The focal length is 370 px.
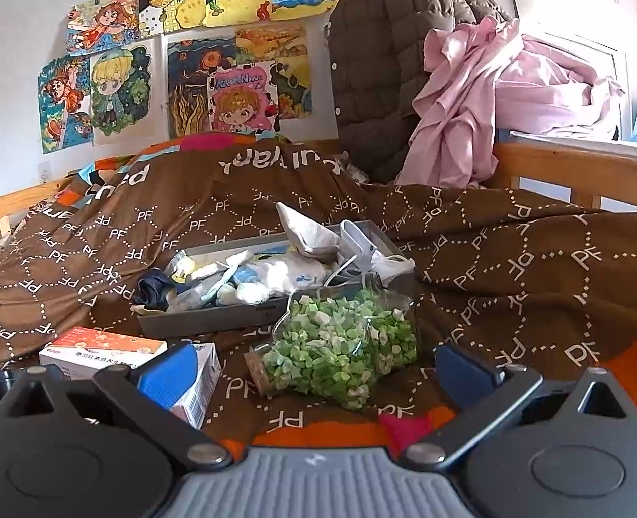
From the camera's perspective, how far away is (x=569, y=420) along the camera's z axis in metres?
0.057

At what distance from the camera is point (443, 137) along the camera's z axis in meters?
0.639

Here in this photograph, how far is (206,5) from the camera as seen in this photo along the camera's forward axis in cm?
109.4

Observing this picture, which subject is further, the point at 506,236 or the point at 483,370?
the point at 506,236

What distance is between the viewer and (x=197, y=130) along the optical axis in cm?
123.6

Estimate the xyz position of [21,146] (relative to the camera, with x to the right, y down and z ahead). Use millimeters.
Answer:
(-1217, -458, 1115)

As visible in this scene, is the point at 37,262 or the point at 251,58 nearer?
the point at 37,262

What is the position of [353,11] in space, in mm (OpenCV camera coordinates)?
(99, -692, 877)

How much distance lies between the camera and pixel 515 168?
0.553 metres

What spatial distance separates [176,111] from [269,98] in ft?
1.123

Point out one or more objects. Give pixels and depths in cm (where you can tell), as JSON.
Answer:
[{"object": "shallow grey tray", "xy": [211, 320], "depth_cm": 43.0}, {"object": "puffy brown quilted coat", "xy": [387, 66], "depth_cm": 85.6}, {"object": "crinkly clear bag", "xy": [342, 345]}, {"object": "wooden bed rail", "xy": [604, 170], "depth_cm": 36.3}]

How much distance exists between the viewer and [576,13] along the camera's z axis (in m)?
1.233

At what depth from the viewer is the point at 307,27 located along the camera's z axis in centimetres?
118.1

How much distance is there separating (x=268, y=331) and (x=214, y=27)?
120.7 cm

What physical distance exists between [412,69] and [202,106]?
77.8cm

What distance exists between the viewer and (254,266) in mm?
459

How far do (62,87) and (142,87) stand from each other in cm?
36.4

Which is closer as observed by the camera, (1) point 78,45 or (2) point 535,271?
(2) point 535,271
